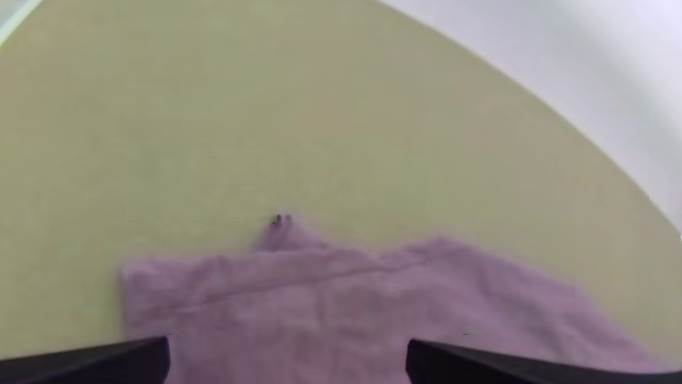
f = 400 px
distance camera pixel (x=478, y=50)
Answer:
Relative to the camera, pixel (x=478, y=50) sits at a depth of 0.59 m.
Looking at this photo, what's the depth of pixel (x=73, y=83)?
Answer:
The distance between the camera and pixel (x=73, y=83) comes out to 0.23 m.
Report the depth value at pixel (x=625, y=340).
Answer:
Pixel (x=625, y=340) sits 0.38 m from the camera.
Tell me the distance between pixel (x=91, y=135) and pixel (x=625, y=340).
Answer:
The vector from pixel (x=91, y=135) to pixel (x=625, y=340) has a length of 0.58 m.
